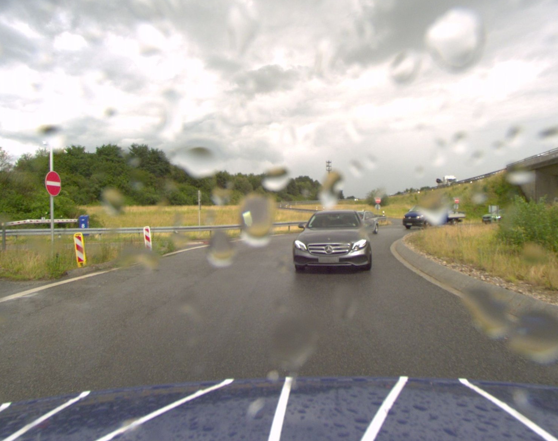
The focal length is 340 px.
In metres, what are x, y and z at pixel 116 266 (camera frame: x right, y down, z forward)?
(-4.85, 1.37, 10.38)

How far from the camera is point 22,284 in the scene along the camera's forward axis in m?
8.29

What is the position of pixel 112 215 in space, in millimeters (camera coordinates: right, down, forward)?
(-21822, -644, 45485)

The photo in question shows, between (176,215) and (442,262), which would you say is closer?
(442,262)

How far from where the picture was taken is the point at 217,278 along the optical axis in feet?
27.7

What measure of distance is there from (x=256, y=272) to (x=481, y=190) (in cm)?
4849

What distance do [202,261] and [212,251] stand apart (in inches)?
101

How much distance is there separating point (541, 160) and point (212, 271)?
44751 millimetres

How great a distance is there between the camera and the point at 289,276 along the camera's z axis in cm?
824

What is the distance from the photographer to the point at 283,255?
1207 centimetres

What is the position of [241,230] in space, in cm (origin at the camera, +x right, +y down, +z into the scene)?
(-229, 63, 2163)

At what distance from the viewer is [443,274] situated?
22.6ft

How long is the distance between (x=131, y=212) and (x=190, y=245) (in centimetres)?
3725

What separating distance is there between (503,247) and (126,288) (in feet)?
35.9

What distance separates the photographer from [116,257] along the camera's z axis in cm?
1185

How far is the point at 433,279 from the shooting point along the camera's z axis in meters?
7.09

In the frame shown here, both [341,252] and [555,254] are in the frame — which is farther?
[555,254]

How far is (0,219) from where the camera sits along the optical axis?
27325 mm

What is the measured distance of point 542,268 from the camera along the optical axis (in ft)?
26.2

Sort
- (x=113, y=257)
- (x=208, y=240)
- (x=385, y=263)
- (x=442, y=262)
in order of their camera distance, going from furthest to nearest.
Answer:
(x=208, y=240) > (x=113, y=257) > (x=385, y=263) > (x=442, y=262)

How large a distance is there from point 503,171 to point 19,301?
2239 inches

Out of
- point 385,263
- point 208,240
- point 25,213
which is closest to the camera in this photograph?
point 385,263

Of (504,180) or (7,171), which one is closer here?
(7,171)
